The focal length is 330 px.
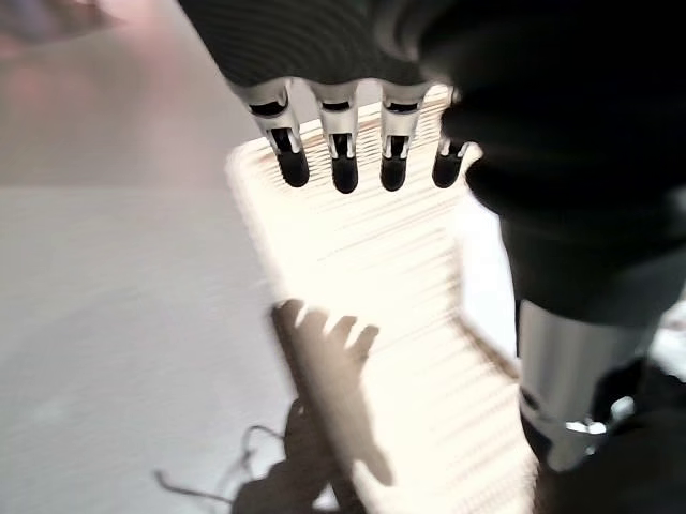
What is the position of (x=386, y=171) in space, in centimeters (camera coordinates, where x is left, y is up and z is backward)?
(-2.0, 5.9, -19.1)

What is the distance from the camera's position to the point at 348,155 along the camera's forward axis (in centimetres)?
17.2

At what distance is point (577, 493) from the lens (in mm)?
153

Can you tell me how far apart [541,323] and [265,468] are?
501 mm

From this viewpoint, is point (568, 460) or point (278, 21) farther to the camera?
point (568, 460)

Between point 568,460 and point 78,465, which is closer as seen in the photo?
point 568,460

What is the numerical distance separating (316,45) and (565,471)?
8.09 inches

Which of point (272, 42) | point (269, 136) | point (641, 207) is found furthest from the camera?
point (269, 136)

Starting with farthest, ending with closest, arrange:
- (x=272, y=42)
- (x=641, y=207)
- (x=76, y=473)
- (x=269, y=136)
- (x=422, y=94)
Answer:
(x=76, y=473) → (x=269, y=136) → (x=422, y=94) → (x=272, y=42) → (x=641, y=207)

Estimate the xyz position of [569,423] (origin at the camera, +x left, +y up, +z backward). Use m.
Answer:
(-0.069, -0.047, -0.107)

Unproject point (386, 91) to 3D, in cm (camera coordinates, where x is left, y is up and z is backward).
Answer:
(-1.3, 6.6, -12.0)

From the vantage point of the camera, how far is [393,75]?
9.0 centimetres

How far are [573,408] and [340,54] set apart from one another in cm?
11.8

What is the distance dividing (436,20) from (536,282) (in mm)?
59

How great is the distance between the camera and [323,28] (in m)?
0.076

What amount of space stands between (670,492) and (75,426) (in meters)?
0.620

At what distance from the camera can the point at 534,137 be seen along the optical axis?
0.203 ft

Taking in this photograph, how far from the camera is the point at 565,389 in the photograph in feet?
0.313

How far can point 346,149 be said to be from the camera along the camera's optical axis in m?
0.167

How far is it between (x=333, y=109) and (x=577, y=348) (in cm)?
12.1

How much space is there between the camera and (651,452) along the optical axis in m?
0.147

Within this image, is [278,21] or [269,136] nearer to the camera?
[278,21]

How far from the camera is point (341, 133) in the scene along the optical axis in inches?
6.12
